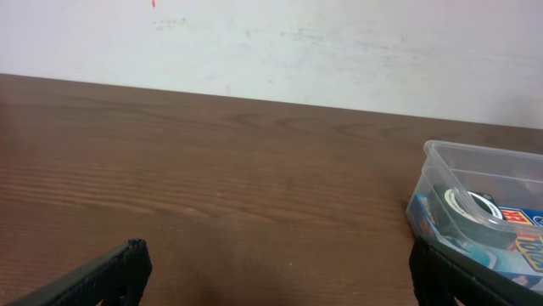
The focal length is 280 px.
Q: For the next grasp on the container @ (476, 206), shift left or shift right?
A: right
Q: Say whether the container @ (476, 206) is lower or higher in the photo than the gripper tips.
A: higher
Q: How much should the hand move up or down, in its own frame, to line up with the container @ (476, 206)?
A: down by 75 millimetres
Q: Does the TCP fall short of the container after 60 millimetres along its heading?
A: yes
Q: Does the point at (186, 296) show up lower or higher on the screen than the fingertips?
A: lower
